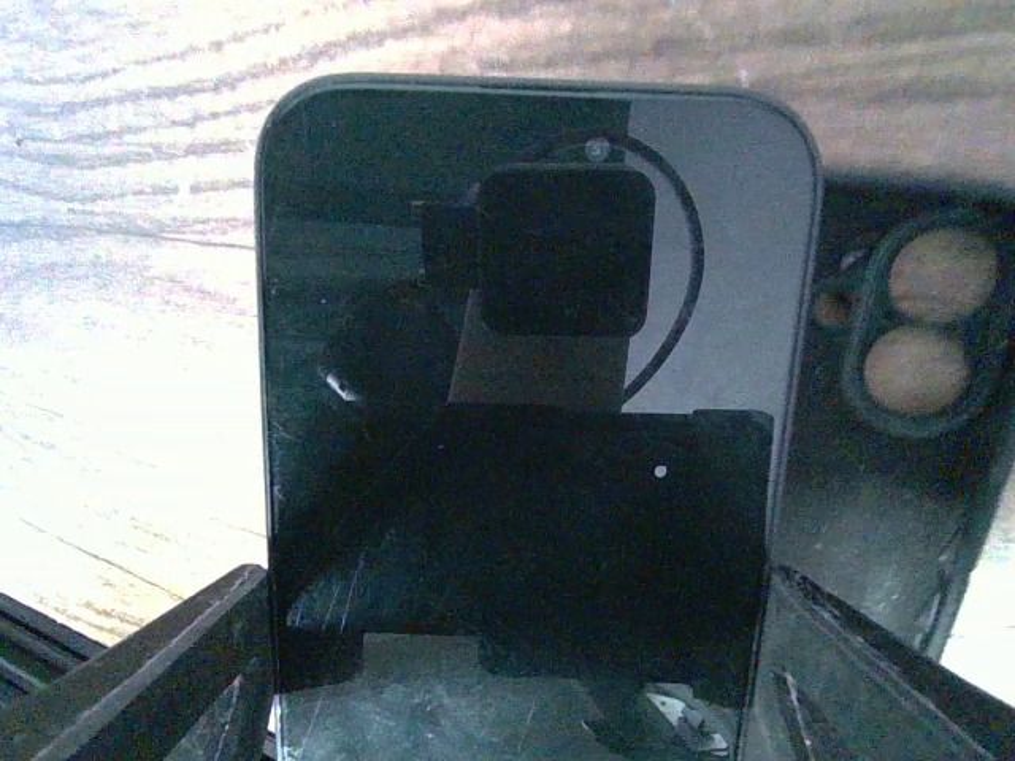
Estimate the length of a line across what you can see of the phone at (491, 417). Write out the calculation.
Real size ≈ 6.8 cm
Endpoints: (265, 417), (787, 417)
Size in pixels = 787 - 265 = 522 px
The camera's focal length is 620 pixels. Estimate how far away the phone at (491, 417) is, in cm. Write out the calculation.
Depth = focal length × real size / size in pixels = 620 × 6.8 / 522 = 8.1 cm
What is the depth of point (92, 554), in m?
0.265
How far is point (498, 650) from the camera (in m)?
0.085
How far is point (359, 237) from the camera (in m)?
0.078
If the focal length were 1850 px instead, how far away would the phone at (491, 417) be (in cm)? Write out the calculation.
Depth = focal length × real size / size in pixels = 1850 × 6.8 / 522 = 24.1 cm
